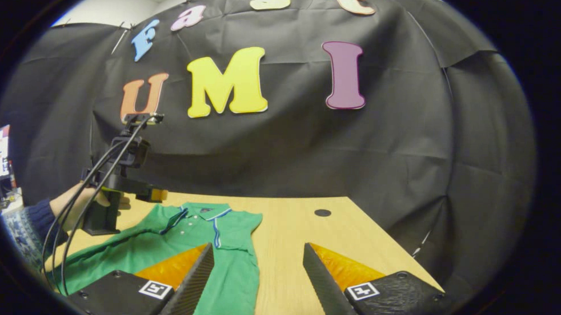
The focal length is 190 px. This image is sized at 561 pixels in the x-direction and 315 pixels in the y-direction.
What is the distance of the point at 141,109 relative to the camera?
664mm

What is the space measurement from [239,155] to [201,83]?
1.241 feet

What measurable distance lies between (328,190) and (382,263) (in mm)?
416

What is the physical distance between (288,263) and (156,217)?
39.5 centimetres

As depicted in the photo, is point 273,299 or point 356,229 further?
point 356,229

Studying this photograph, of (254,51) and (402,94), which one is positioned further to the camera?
(254,51)

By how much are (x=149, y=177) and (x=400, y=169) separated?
1.069m

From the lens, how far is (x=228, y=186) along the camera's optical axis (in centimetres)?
69.9

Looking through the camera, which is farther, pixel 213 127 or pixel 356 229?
pixel 213 127

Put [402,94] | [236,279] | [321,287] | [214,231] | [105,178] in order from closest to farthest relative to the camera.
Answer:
1. [321,287]
2. [105,178]
3. [236,279]
4. [214,231]
5. [402,94]

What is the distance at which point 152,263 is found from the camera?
0.765ft

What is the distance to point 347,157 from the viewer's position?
2.097 feet

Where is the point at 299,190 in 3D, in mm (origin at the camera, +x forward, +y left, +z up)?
(685, -72, -141)

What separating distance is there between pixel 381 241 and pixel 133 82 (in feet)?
4.193

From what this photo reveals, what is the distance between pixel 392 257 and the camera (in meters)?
0.286

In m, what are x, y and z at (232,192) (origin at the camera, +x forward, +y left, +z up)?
(0.703, 0.190, -0.160)

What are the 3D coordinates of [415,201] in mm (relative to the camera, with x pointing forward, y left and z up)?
(519, -507, -173)

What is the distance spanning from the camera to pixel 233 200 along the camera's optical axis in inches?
24.54

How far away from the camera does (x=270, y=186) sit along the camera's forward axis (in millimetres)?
689

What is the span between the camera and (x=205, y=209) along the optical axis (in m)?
0.514

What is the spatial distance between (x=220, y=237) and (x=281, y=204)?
272 millimetres

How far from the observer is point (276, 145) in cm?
65.8

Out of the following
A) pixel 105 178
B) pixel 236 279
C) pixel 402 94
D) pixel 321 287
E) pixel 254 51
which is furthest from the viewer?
pixel 254 51
